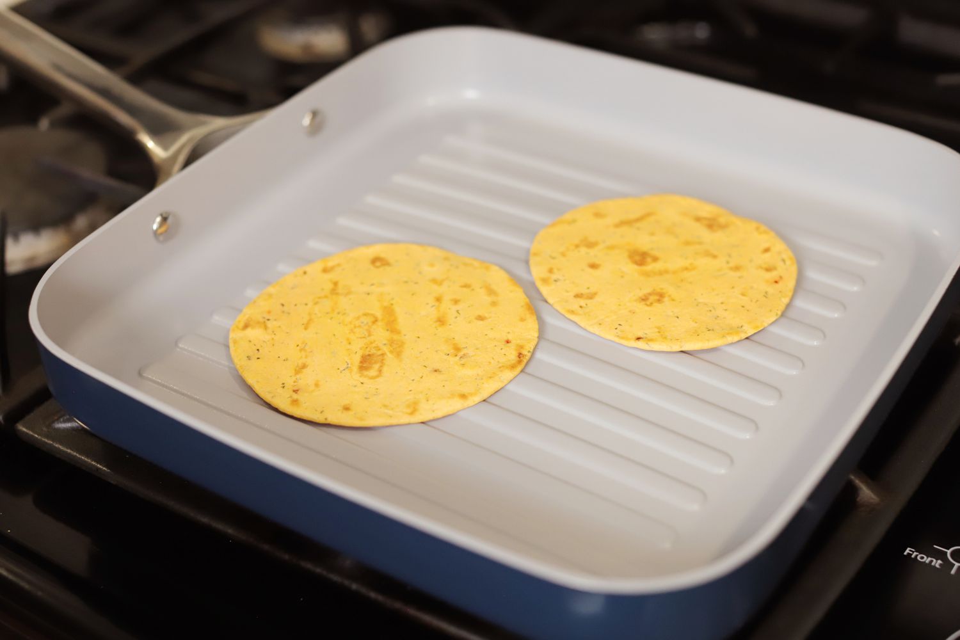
[INFO] real length of the corn tortilla seen at (385, 336): 120 mm.
[INFO] the corn tortilla seen at (385, 336) range from camera: 578 mm.
